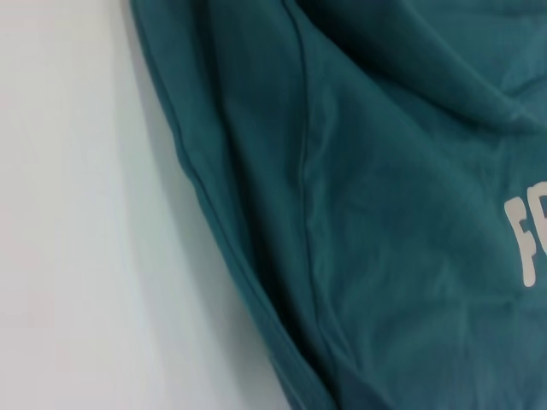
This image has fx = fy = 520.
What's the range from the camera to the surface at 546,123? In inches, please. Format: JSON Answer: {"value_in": 13.3}
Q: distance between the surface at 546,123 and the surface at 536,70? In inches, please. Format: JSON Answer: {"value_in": 1.5}
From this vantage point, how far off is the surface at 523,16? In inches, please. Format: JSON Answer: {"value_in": 13.8}
